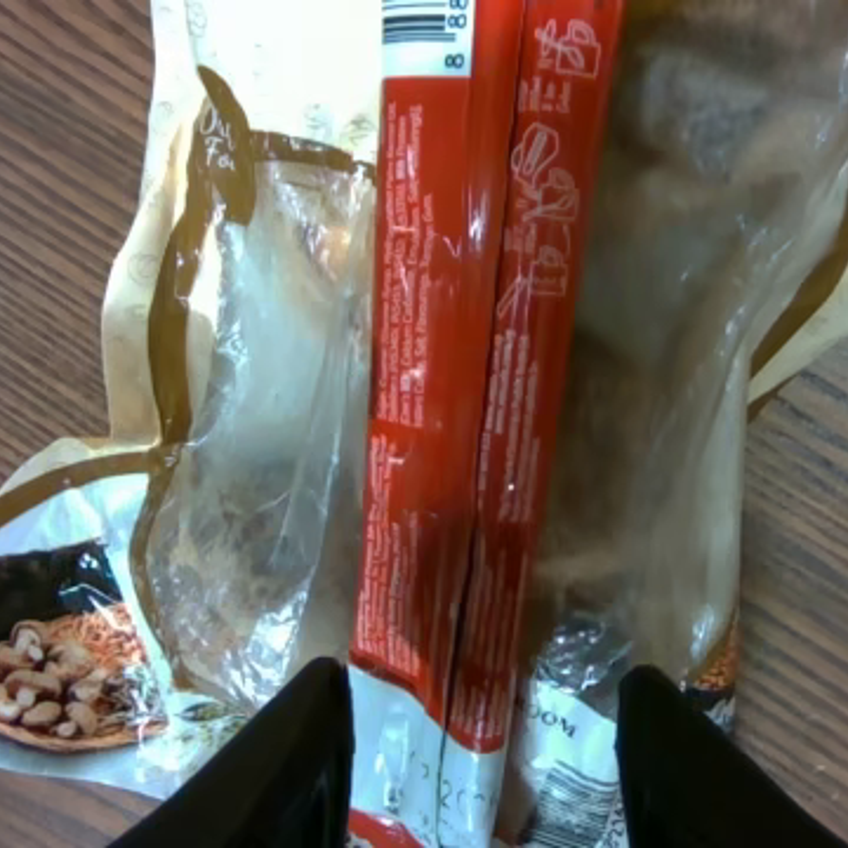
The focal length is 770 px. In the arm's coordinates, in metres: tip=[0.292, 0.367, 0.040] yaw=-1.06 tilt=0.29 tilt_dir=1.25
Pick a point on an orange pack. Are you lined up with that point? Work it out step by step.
Orange pack: at (495, 67)
Spot straight below the gripper: (500, 675)
Gap right in the picture ≈ 0.000 m
Gap up in the picture ≈ 0.073 m
Picture right, in the arm's axes = (cos(yaw), sin(yaw)) = (cos(-1.06), sin(-1.06)) = (0.489, -0.872)
Picture up, in the arm's axes = (-sin(yaw), cos(yaw)) = (0.872, 0.489)
Move = gap right × picture right + gap up × picture up = 0.000 × (0.489, -0.872) + 0.073 × (0.872, 0.489) = (0.064, 0.036) m
New position = tip + move = (0.292, 0.367) + (0.064, 0.036) = (0.356, 0.403) m
Distance to move = √(0.064² + 0.036²) = 0.073 m
Lined up (within 0.02 m)? 0.073 ≥ 0.02, so no
